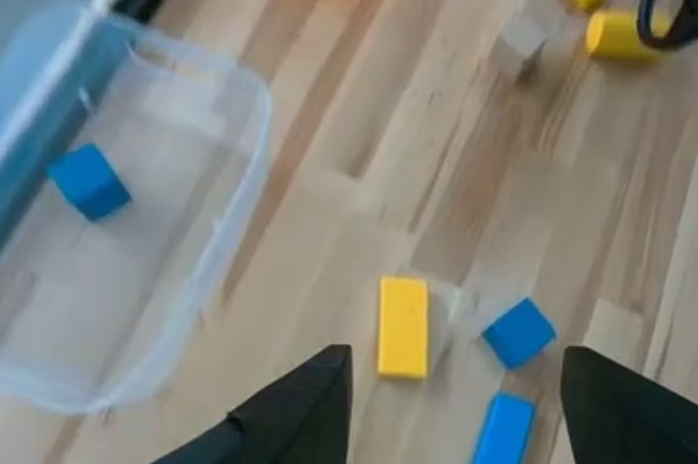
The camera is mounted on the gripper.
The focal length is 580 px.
Which way should the blue cube at (95, 191) be pushed to move it toward the middle of the photo, right or left?
right
If we cropped this photo down to only its right half, would the blue cube at (95, 191) still be in it?
no
Which of the blue cube at (95, 191) or the yellow block at (404, 295) leaves more empty space between itself and the top of the image?
the yellow block
